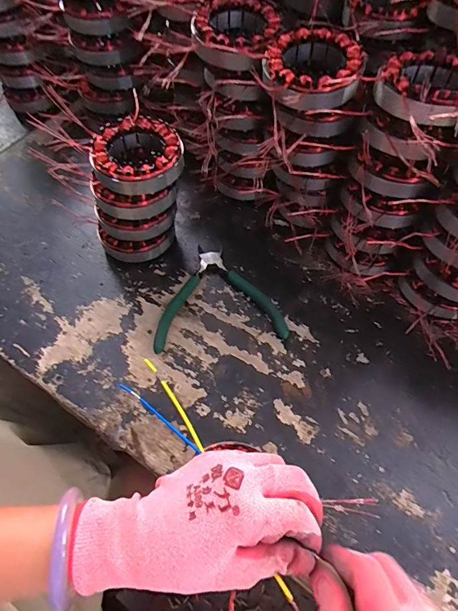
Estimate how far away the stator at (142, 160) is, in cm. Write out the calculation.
Edges: (89, 155), (183, 155)
Real size ≈ 9.4 cm
Apparent size = 183 - 89 = 94 px
Focal length ≈ 370 px
Distance from the camera = focal length · real size / apparent size = 370 · 9.4 / 94 = 37.0 cm
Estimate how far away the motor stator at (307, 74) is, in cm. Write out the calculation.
Edges: (262, 68), (364, 68)
Real size ≈ 9.2 cm
Apparent size = 364 - 262 = 102 px
Distance from the camera = focal length · real size / apparent size = 370 · 9.2 / 102 = 33.4 cm
